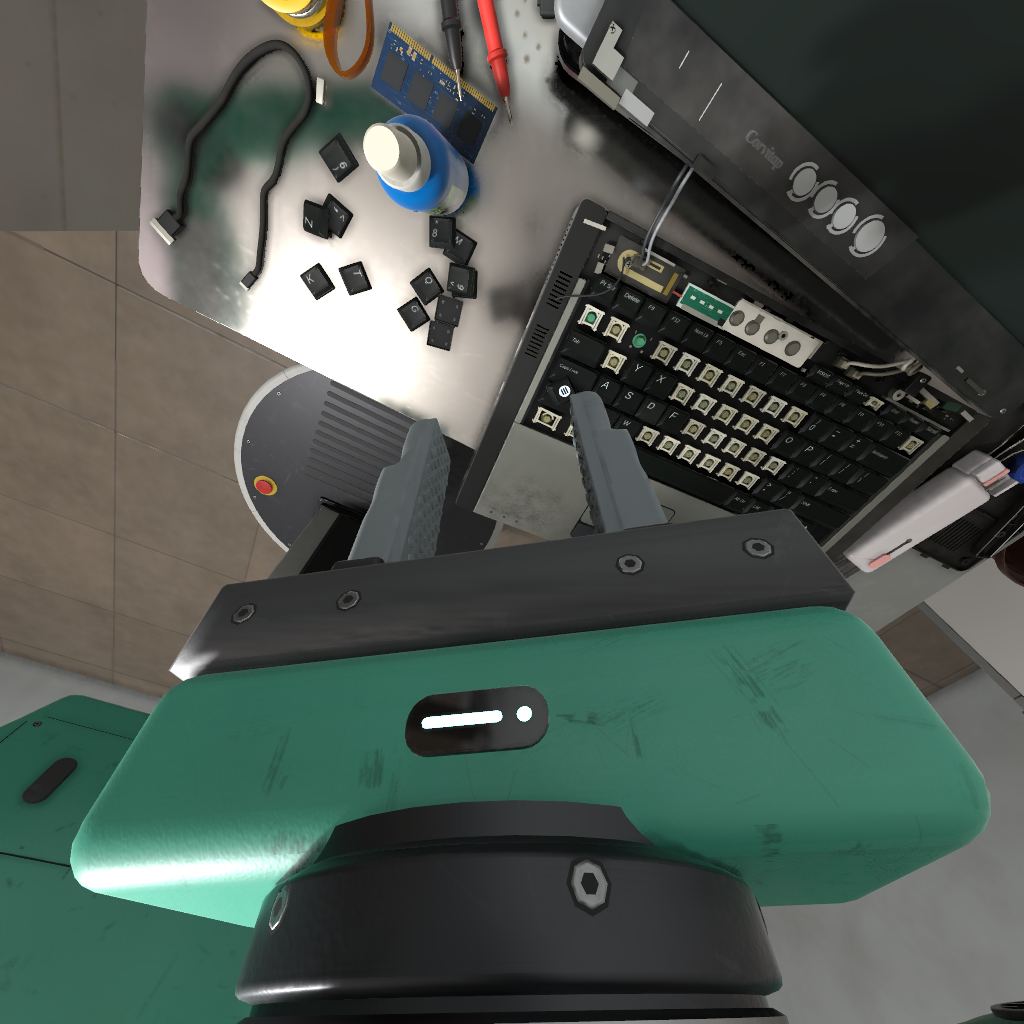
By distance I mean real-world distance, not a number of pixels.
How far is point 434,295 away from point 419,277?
0.015m

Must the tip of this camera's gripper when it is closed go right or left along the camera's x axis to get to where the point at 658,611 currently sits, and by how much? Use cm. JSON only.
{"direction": "right", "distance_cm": 2.4}

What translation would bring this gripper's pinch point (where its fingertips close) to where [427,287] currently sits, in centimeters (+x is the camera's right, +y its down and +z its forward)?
(-5.8, -12.7, 13.9)

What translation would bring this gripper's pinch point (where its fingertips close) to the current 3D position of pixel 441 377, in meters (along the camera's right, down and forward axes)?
(-0.054, -0.075, 0.176)

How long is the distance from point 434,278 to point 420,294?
0.049 feet

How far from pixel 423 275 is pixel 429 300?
1.6 centimetres

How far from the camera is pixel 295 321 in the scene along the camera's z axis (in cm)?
31.9

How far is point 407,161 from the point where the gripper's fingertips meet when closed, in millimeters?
118

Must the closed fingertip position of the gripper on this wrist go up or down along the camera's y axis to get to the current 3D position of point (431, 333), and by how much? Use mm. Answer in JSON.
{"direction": "up", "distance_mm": 102}

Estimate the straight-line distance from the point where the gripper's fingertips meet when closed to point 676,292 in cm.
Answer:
19.1

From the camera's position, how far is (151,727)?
0.211 ft

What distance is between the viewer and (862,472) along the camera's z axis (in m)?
0.337

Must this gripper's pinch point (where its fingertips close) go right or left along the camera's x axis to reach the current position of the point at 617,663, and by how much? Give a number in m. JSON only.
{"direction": "right", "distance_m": 0.016}

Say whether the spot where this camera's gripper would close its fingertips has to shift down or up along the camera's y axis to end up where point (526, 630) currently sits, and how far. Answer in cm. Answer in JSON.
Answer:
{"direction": "down", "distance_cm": 5.0}

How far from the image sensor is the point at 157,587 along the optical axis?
1.474m

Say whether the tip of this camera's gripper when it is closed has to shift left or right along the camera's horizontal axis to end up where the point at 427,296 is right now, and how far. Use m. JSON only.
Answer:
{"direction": "left", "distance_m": 0.058}

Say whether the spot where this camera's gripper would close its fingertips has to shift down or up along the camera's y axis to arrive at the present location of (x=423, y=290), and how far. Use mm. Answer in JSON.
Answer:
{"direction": "up", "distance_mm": 125}

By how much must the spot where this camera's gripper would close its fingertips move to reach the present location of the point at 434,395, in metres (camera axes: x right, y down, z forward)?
(-0.061, -0.063, 0.185)

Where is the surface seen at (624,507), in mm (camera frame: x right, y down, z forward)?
(27, -1, 101)

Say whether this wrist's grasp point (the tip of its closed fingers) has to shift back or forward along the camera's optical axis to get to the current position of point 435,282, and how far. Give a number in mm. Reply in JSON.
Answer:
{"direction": "forward", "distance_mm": 137}
